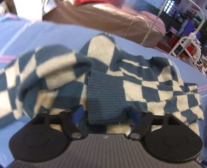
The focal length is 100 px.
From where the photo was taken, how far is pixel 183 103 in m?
0.193

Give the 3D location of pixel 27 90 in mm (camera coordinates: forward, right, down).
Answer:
(105, -104, 9)

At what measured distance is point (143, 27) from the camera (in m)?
0.795

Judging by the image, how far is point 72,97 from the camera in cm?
14.2

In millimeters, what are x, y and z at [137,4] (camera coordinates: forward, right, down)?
(967, 456, -1090)

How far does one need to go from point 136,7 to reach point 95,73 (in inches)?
54.84

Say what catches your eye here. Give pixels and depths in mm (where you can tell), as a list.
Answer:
- white metal rack [191,43]
- brown-covered bed [104,17]: 751 mm
- teal-and-cream checkered sweater [138,87]: 195 mm
- blue sheet [51,34]: 233 mm

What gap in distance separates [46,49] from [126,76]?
0.522ft

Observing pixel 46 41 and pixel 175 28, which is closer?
pixel 46 41

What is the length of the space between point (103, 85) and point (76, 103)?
55 mm

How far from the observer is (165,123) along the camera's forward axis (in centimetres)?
6.8

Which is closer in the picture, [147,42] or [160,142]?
[160,142]

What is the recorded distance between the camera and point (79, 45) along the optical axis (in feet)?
0.776

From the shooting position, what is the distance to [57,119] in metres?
0.082

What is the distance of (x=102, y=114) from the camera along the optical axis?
0.139 metres

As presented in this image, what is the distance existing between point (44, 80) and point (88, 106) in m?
0.073

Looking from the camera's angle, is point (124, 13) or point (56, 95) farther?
point (124, 13)

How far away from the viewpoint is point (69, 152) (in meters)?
0.043
